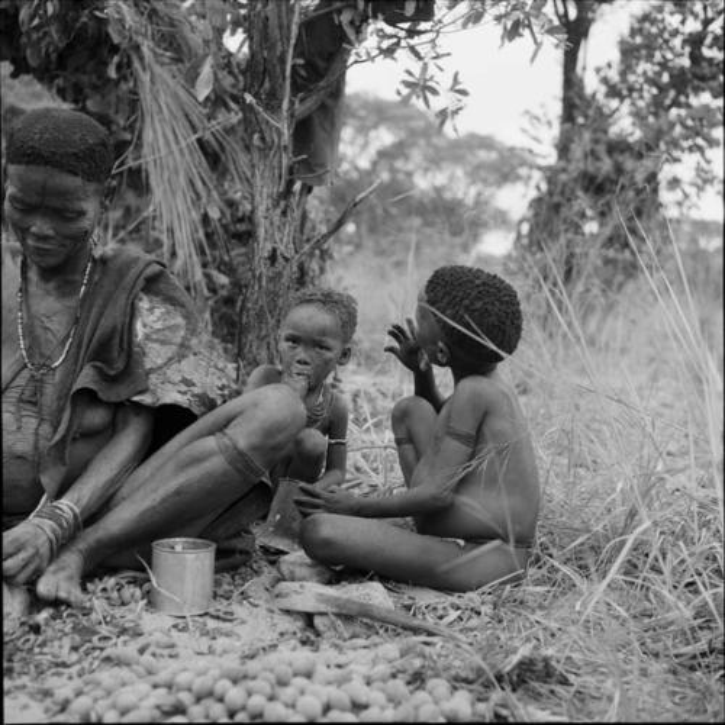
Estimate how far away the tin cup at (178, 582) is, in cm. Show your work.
Opposite edges: (182, 537), (182, 617)
Actual span ~ 18.7 cm
Span in the image = 617 - 537 = 80 px
Focal length ~ 990 px
Depth = focal length * actual span / span in the image = 990 * 18.7 / 80 = 231.4 cm
